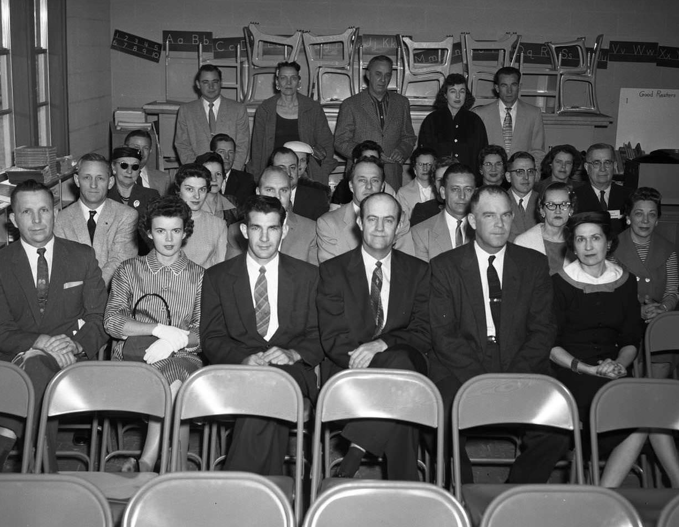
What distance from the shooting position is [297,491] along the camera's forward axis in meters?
2.66

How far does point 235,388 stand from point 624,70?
7.29 metres

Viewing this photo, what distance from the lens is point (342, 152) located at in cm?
666

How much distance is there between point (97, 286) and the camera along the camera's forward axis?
3832 millimetres

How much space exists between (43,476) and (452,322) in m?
1.97

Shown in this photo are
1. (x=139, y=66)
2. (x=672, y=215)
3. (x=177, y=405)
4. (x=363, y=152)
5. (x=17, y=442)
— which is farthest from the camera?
(x=139, y=66)

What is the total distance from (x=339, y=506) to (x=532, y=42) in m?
7.43

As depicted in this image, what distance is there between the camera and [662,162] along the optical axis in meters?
6.84

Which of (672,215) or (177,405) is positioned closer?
(177,405)

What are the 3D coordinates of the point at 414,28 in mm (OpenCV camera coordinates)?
(778, -2424, 8677)

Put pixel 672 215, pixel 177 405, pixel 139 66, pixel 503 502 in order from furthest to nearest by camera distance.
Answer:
1. pixel 139 66
2. pixel 672 215
3. pixel 177 405
4. pixel 503 502

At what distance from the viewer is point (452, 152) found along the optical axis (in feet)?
21.0

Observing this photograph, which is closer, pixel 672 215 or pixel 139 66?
pixel 672 215

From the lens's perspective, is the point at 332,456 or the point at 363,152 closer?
the point at 332,456

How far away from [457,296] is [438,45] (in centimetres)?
526

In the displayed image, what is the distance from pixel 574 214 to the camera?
453 centimetres

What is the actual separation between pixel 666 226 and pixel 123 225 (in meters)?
4.47

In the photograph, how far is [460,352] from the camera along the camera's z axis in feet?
11.7

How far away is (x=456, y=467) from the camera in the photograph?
9.12 feet

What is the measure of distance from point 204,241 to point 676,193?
4.26 meters

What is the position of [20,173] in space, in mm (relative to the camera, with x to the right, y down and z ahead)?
(-1949, -552, 5149)

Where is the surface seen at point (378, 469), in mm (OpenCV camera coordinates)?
(184, 960, 3886)

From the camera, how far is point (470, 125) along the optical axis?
6.46 meters
